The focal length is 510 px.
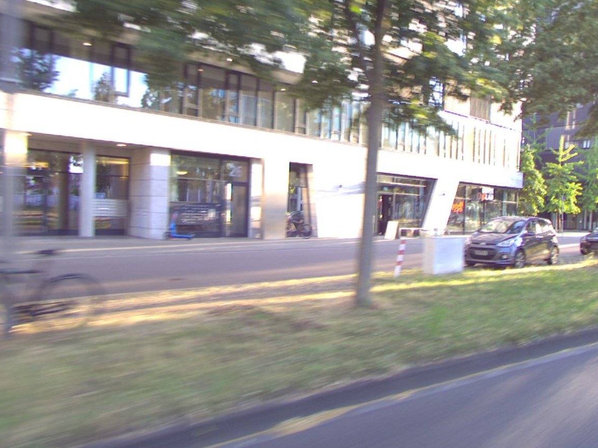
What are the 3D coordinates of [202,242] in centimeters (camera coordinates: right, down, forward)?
(-349, 66, 1844)

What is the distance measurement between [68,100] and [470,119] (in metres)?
25.0

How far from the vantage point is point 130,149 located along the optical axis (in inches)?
814

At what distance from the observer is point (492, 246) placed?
14401 millimetres

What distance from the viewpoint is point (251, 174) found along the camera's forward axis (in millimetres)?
22436

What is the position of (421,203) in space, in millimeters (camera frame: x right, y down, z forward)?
(7243, -1158, 30144)

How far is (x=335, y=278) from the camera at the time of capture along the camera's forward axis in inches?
442

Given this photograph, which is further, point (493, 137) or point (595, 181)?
point (595, 181)

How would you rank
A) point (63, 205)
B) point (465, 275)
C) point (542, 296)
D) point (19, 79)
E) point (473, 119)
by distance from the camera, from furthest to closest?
1. point (473, 119)
2. point (63, 205)
3. point (465, 275)
4. point (542, 296)
5. point (19, 79)

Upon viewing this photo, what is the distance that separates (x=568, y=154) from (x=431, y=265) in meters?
39.4

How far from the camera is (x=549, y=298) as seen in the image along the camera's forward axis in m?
8.35

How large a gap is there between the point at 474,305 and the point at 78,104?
14.8m

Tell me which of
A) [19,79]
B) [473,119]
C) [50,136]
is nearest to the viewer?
[19,79]

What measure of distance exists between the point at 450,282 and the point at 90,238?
13.5 meters

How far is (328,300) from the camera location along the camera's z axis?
775cm

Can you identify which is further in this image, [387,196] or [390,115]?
[387,196]

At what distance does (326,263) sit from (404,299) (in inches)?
252

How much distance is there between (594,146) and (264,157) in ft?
139

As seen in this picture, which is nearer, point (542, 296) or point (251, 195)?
point (542, 296)

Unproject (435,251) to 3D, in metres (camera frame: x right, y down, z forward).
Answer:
(3.10, 0.60, 11.58)

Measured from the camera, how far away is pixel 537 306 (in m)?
7.45

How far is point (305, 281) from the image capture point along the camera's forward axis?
10693 millimetres

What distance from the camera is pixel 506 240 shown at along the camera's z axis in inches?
566
